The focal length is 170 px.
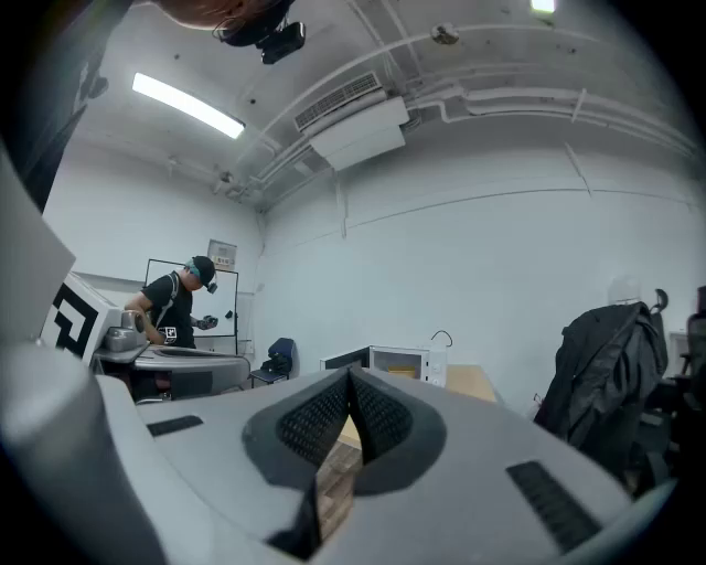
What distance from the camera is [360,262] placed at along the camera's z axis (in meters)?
1.636

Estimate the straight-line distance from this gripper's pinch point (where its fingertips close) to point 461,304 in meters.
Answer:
1.358

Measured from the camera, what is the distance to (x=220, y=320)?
1729mm

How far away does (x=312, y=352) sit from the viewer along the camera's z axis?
1788mm

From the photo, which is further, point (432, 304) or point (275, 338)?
point (275, 338)

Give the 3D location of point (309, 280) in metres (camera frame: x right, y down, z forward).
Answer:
(-0.521, -0.016, 1.929)

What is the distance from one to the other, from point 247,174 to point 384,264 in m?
2.308

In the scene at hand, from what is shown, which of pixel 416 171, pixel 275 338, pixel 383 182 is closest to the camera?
pixel 416 171

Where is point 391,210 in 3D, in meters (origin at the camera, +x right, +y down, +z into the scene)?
(0.368, -0.707, 1.542)

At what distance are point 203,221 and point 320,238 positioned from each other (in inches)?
68.80

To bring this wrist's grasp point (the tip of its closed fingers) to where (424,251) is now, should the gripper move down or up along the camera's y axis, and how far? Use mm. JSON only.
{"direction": "up", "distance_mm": 320}

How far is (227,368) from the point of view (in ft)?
0.395

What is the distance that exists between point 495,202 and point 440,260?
0.726 meters

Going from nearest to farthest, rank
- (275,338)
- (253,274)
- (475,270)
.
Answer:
(475,270) → (275,338) → (253,274)

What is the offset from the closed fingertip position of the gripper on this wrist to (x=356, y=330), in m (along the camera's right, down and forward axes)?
(0.039, 0.411, 1.457)

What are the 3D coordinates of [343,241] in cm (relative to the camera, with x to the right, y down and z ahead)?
(-10.7, -44.4, 176.7)

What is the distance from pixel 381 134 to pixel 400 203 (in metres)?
0.704

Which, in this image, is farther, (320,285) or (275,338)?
(275,338)

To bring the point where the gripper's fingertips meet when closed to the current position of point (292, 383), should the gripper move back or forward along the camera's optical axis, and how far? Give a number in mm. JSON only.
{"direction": "back", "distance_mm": 20}

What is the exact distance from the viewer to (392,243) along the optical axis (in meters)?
1.502

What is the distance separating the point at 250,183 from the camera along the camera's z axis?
1.960 meters

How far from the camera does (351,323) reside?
160.0cm

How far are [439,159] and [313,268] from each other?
5.931ft

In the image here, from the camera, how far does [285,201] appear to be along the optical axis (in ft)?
7.920

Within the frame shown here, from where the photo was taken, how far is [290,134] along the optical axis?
1.493 meters

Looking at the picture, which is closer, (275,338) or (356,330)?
(356,330)

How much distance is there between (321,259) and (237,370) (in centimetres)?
180.1
